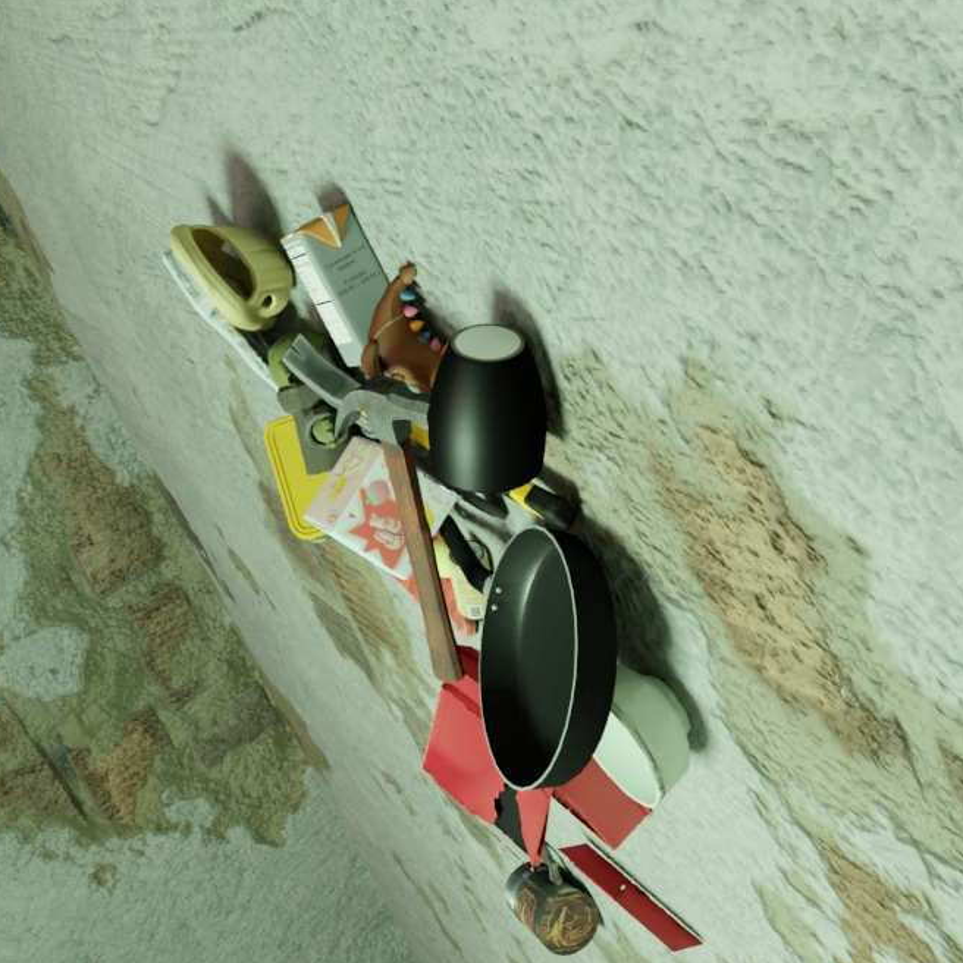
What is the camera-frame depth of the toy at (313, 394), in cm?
132.2
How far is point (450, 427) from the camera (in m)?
1.096
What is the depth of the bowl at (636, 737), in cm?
106.4
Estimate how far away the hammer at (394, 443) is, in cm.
110.8
